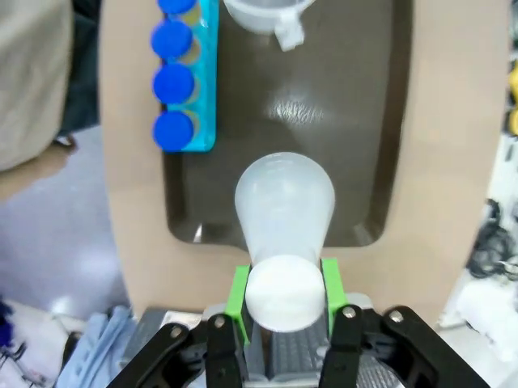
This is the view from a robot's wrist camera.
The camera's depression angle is 68 deg.
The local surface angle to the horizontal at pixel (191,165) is 1 deg.
